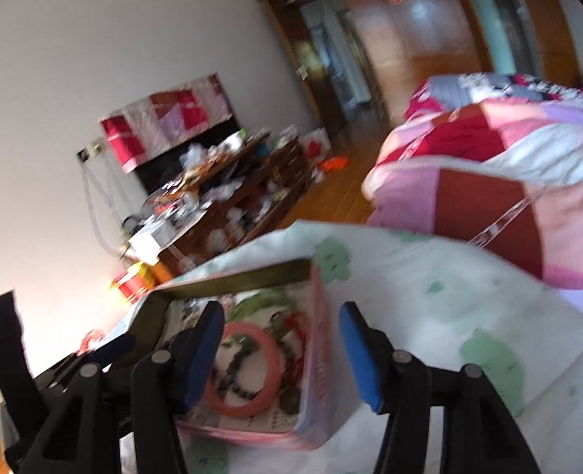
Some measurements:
- Of the surface at (304, 189) and the surface at (257, 459), which is a longer way from the camera?
- The surface at (304, 189), it's more distant.
- Of the surface at (128, 166) and the surface at (367, 102), which is a longer way from the camera?
- The surface at (367, 102), it's more distant.
- Of the surface at (417, 114) and the surface at (448, 208), which is a longer way from the camera?
- The surface at (417, 114), it's more distant.
